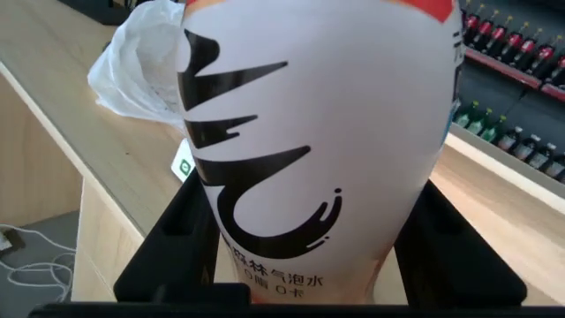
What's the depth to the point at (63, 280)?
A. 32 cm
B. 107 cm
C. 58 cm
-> B
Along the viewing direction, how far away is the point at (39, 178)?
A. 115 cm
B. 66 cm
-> A
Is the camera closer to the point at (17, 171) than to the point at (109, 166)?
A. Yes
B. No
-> B
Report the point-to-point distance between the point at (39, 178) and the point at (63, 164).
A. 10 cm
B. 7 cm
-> A
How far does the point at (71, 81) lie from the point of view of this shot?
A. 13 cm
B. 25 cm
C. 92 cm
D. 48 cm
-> D
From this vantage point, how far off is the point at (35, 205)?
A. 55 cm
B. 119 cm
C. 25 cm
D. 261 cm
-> B
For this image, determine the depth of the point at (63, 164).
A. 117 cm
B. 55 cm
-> A
